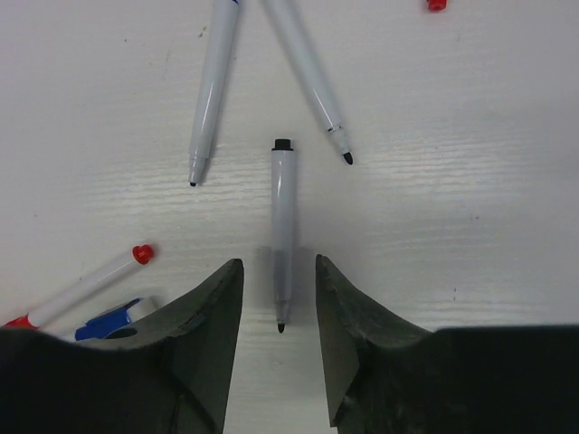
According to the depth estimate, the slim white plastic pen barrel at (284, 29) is 152 millimetres from the camera.
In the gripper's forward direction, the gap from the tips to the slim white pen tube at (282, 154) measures 41 millimetres.
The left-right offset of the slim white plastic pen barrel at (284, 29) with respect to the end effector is 3 millimetres to the right.
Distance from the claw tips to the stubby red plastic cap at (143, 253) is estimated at 66 millimetres.
